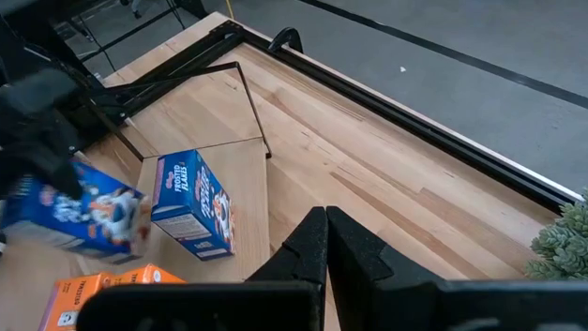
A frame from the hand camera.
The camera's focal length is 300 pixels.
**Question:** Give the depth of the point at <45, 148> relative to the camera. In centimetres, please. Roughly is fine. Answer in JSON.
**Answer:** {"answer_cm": 27}

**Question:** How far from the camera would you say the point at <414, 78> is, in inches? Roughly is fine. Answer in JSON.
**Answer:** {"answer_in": 70}

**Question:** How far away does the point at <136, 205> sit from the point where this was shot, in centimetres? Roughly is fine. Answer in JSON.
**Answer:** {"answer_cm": 35}

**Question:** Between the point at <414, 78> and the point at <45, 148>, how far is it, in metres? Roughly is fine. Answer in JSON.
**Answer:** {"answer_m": 1.85}

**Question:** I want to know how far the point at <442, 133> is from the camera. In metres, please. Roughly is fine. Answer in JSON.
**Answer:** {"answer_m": 0.46}

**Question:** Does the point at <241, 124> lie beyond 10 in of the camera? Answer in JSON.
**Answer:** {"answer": true}

